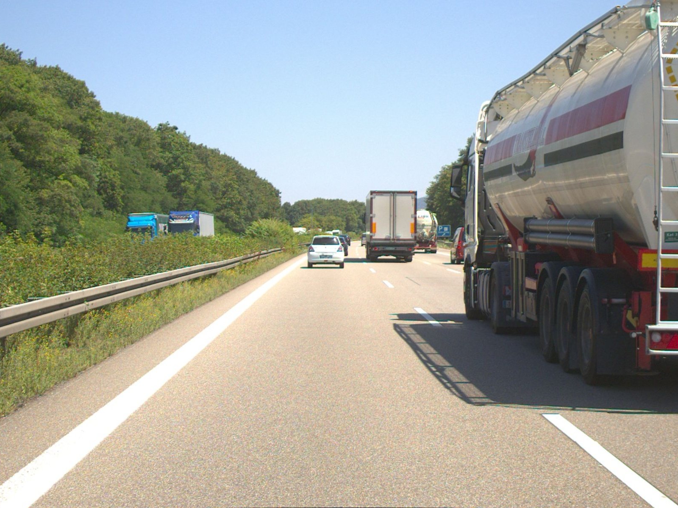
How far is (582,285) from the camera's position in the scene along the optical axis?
15.8m

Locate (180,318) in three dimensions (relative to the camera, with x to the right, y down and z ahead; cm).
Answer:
(-271, 109, 2482)

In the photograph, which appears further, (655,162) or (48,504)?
(655,162)

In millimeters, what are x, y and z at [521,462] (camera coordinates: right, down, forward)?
(1224, 1393, 9742)

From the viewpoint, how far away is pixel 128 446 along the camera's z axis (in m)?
10.4

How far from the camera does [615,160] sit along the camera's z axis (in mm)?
13596

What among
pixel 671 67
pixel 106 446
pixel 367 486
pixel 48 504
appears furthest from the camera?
pixel 671 67

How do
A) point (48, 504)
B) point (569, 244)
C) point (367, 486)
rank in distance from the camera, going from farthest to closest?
point (569, 244) → point (367, 486) → point (48, 504)

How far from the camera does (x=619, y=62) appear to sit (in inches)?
580

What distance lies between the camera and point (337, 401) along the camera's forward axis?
1326 centimetres

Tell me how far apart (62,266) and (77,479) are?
12924 millimetres

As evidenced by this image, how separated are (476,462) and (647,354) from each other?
374cm

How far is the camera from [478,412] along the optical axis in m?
12.5

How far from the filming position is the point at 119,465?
9.61 m

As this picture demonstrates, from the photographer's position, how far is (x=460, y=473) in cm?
934

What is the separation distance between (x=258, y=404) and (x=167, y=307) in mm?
12115

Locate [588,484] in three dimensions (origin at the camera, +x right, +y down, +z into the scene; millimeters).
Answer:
(1536, 1406, 8933)

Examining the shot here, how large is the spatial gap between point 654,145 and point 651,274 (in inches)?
117

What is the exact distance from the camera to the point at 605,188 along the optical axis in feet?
47.6

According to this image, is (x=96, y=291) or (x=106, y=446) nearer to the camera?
(x=106, y=446)

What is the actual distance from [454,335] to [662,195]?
10166mm

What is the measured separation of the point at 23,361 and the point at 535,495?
26.7 feet

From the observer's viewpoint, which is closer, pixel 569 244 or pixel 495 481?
pixel 495 481
